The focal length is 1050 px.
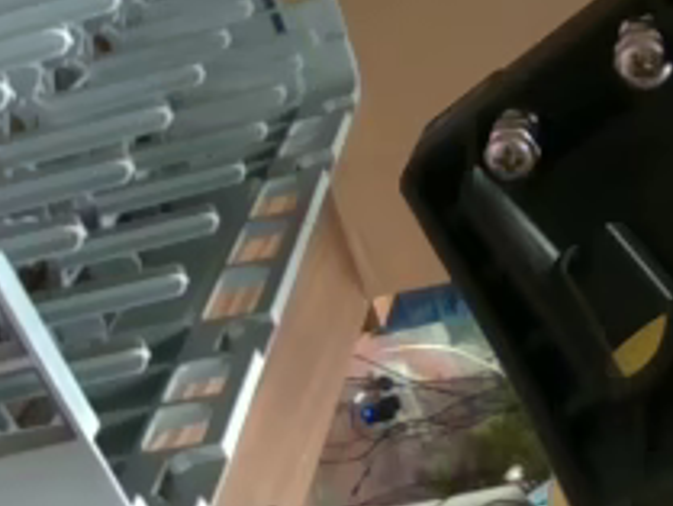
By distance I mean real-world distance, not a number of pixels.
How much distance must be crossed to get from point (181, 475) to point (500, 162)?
1.001ft

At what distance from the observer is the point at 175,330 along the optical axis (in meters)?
0.50

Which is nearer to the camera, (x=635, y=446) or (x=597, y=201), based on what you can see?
(x=635, y=446)

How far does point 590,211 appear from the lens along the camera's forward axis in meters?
0.13

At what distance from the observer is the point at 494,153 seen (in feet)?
0.45

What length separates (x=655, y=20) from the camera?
12.6cm

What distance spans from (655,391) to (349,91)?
660 mm

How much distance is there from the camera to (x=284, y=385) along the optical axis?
75.3cm

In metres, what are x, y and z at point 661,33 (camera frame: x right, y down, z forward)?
(0.040, -0.027, 0.125)

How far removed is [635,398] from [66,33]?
34.7cm

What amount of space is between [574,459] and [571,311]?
22 mm

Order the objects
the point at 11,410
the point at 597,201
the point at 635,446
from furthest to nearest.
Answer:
the point at 11,410 > the point at 597,201 > the point at 635,446

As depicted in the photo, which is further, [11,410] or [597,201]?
[11,410]

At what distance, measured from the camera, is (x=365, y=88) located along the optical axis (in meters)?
0.86

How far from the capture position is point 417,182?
0.14 metres

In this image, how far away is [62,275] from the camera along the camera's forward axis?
505mm

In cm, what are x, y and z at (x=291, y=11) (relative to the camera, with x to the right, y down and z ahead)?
(-2.7, -16.5, 73.7)

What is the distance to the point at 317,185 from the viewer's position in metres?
0.62

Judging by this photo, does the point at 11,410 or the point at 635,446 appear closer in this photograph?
the point at 635,446

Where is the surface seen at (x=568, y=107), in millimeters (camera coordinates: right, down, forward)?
(31, -19, 135)

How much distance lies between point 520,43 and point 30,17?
0.47 m

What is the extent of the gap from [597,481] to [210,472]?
336mm

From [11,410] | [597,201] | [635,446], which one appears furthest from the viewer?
[11,410]
